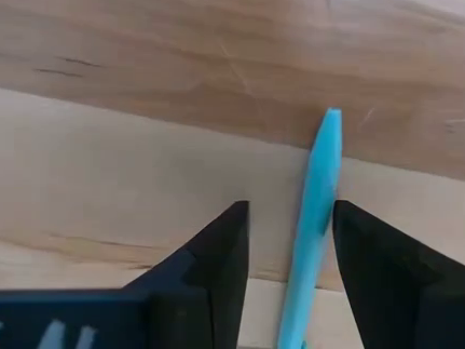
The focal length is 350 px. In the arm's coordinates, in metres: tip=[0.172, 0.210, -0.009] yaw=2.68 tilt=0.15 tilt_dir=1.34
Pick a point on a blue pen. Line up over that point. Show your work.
Blue pen: pixel (326, 152)
Where the gripper would land: (292, 192)
Error right in the image: about 0.009 m
Error up in the image: about 0.017 m
Image right, in the arm's axes = (cos(yaw), sin(yaw)) = (cos(2.68), sin(2.68)) = (-0.895, 0.445)
Image up, in the arm's axes = (-sin(yaw), cos(yaw)) = (-0.445, -0.895)
Move = error right * image right + error up * image up = 0.009 * (-0.895, 0.445) + 0.017 * (-0.445, -0.895) = (-0.016, -0.011) m
New position = tip + move = (0.172, 0.210) + (-0.016, -0.011) = (0.156, 0.199) m
Distance to move = sqrt((-0.016)^2 + (-0.011)^2) = 0.019 m
Lined up before moving (within 0.02 m)? 0.019 < 0.02, so yes
